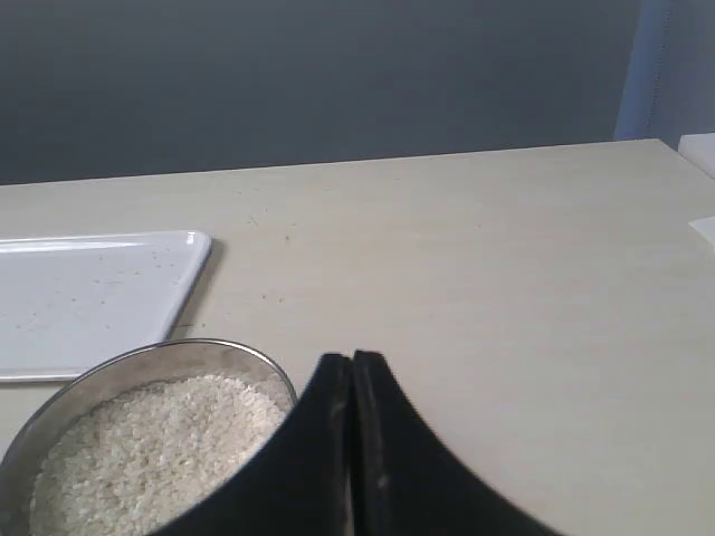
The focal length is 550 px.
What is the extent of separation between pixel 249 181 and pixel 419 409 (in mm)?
377

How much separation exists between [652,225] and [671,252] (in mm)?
45

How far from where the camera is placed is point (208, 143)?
86.0 cm

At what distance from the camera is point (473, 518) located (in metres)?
0.062

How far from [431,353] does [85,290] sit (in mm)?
299

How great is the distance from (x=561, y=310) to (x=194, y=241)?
327 mm

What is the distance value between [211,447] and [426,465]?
244mm

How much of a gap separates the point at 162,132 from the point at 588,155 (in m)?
0.604

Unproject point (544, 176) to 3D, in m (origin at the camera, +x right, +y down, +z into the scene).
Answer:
(0.201, -0.073, 0.589)

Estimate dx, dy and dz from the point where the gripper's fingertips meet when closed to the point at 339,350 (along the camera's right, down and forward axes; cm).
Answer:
(-1.1, 4.2, 27.1)

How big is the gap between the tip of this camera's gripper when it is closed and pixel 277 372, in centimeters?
17.9

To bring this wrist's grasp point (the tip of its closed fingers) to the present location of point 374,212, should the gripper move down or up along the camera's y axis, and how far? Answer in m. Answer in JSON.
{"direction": "up", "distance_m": 0.065}

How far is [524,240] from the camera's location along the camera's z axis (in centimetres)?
48.9

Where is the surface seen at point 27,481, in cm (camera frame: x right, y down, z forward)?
(-15.1, 10.9, 25.6)

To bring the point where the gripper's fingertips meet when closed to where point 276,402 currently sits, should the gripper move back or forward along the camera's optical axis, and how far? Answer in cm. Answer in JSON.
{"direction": "forward", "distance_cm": 17.8}

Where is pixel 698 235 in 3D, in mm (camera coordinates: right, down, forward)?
(294, -9, 477)

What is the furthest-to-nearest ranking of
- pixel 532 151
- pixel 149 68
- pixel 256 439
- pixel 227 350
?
pixel 149 68
pixel 532 151
pixel 227 350
pixel 256 439

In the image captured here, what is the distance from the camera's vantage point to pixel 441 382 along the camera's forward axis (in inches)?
14.16

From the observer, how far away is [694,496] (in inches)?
11.16

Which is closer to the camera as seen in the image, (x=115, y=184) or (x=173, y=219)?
(x=173, y=219)

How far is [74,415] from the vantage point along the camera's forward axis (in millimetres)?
288

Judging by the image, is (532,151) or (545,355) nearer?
(545,355)

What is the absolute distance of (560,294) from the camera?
42.4 centimetres

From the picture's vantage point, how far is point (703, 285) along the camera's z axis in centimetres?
42.1

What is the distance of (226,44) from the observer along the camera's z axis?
2.575ft

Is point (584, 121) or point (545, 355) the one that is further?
point (584, 121)

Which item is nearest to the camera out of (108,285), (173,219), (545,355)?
(545,355)
